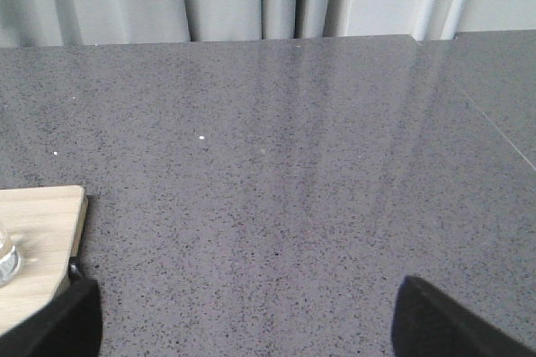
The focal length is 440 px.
Side offset from my fingertips to the wooden stand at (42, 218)? Roughly is fine. Use a full sentence.
Answer:
The horizontal offset in the image from the tool tip to the wooden stand is 0.17 metres left.
How far does the arm still need to advance before the fingertips are even with the wooden stand? Roughly is fine. Use a full sentence.
Answer:
Only counting the approach direction, the wooden stand is forward of the fingertip plane by 0.24 metres.
